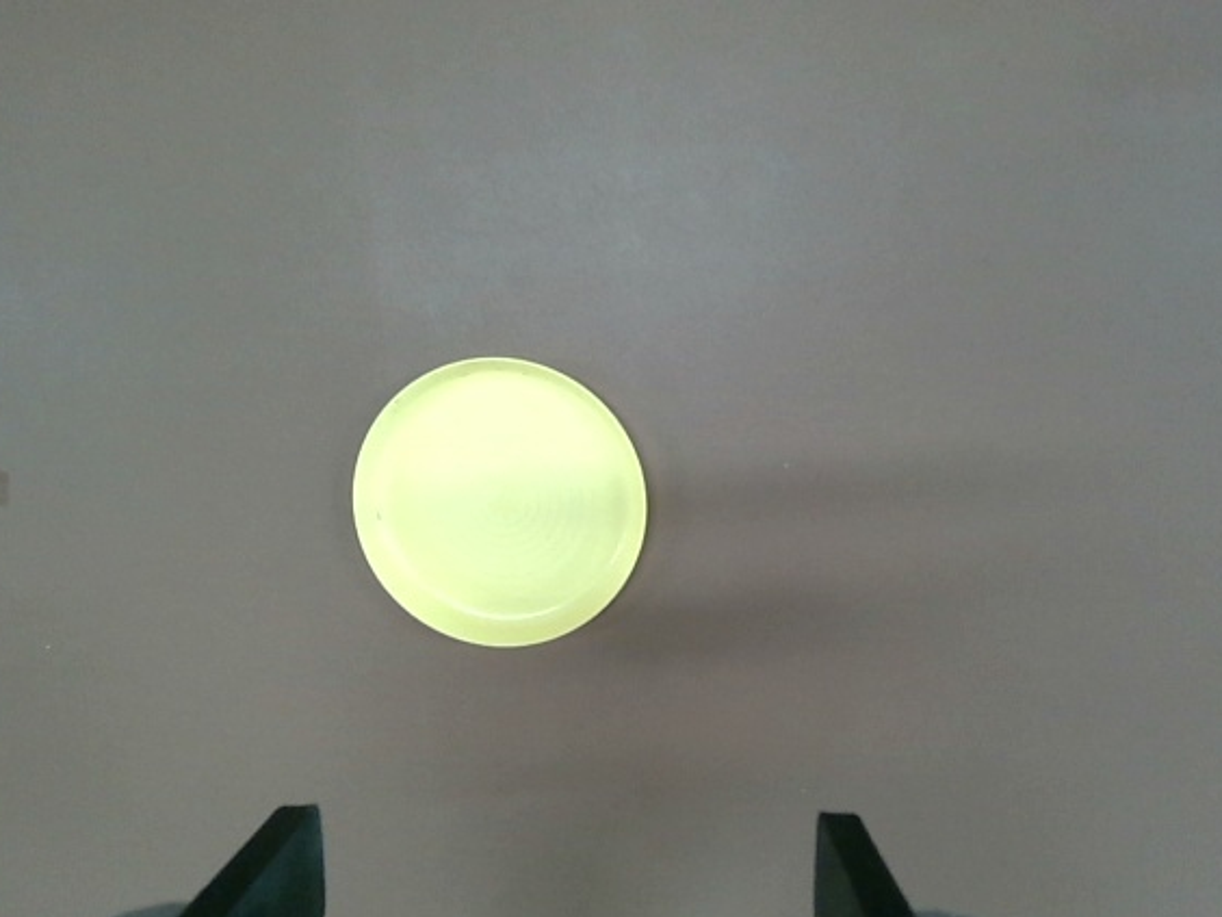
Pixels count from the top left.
Could a parallel gripper set to 10 centimetres close around the yellow plate? Return a boolean. -> False
Estimate the distance between the camera and the yellow plate. Tell me briefly. -> 54.3 centimetres from the camera.
